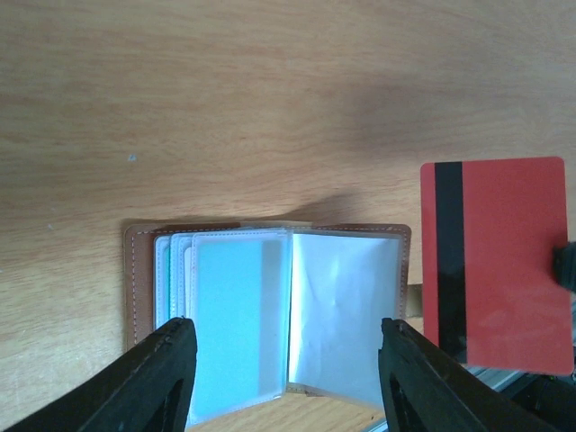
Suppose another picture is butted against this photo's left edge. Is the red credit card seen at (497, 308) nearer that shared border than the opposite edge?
no
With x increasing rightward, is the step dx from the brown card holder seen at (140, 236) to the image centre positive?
yes
